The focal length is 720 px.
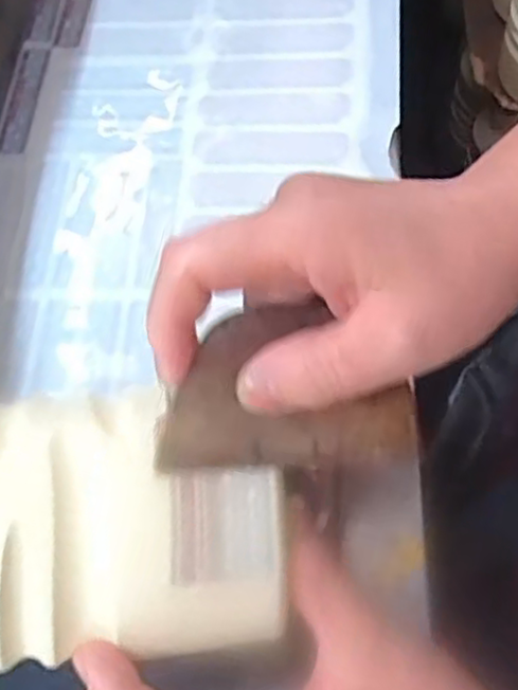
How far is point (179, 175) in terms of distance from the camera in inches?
17.51

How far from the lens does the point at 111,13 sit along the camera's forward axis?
1.657 feet

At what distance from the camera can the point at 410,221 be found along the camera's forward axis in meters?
0.22

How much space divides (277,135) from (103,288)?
140 millimetres

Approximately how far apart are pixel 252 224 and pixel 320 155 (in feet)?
0.77

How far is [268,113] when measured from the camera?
0.45m

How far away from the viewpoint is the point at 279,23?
478 mm

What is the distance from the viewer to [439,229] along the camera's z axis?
0.22m

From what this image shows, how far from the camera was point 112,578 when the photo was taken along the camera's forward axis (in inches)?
9.84

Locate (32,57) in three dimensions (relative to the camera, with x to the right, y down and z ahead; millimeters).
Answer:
(-150, -197, 503)

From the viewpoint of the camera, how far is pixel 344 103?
44.6cm

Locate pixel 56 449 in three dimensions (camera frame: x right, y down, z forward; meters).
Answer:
(-0.066, 0.034, 0.260)

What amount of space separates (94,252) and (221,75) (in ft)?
0.47

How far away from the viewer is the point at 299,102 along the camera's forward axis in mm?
451

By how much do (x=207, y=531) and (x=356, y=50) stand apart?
1.132 ft

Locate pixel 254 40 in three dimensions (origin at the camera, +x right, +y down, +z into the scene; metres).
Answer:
(-0.001, -0.207, 0.477)

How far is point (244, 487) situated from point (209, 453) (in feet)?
0.06
